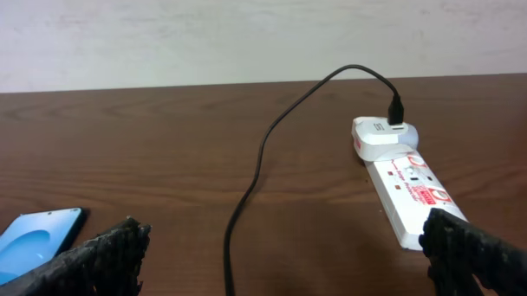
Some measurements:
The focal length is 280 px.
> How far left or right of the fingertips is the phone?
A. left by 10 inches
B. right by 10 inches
A. left by 10 inches
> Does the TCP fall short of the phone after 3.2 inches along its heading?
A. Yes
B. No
A. Yes
